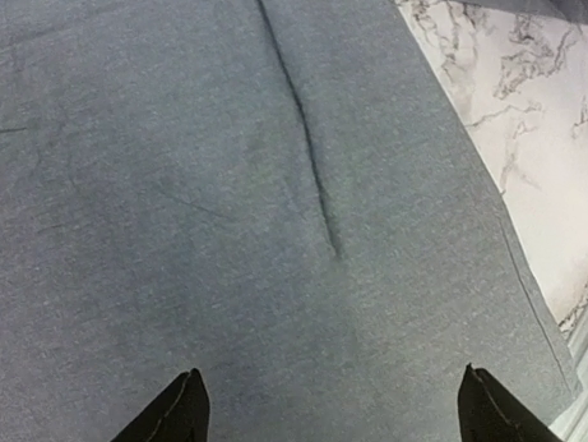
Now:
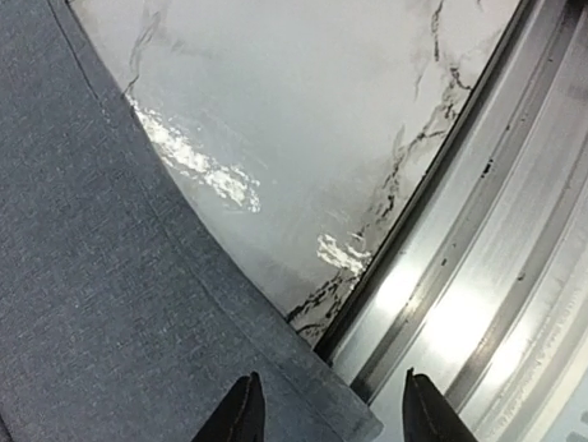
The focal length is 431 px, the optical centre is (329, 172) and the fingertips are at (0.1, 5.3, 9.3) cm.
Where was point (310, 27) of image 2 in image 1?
[574, 179]
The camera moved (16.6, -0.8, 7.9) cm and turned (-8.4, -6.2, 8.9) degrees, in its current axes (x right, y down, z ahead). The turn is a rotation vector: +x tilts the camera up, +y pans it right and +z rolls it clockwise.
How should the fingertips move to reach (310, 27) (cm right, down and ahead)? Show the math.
In image 1: (574, 179)
Lens distortion: too large to triangulate
Depth by eye: about 12.2 cm
Right of the camera: about -0.6 cm
Down from the camera: about -4.3 cm
From the fingertips = (right, down, depth) - fingertips = (-0.6, -4.3, 12.2) - (0.1, 5.3, 9.3) = (-0.7, -9.6, 2.9) cm
Is that point where the fingertips would close? no
